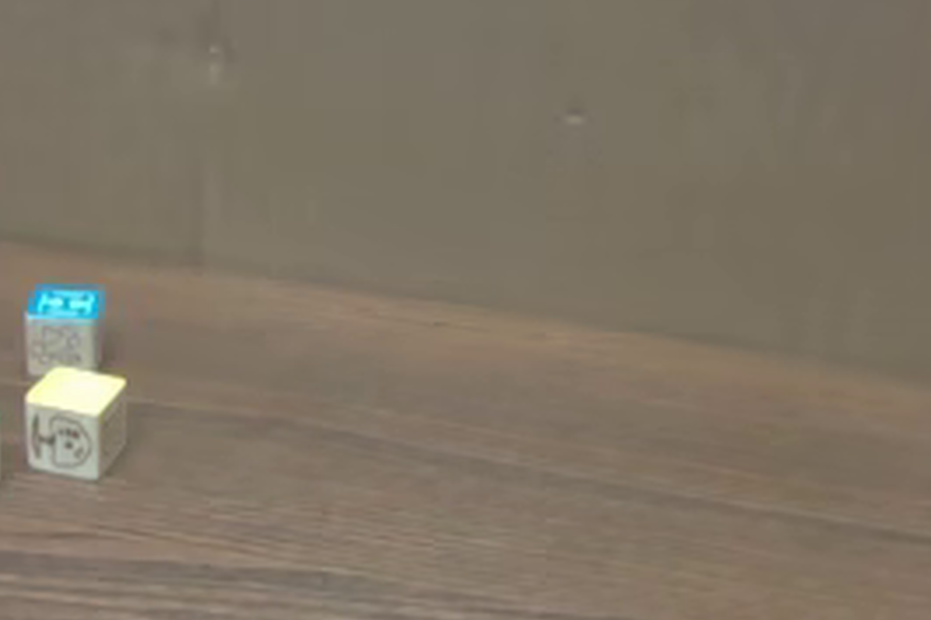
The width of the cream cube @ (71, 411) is 0.037 meters.
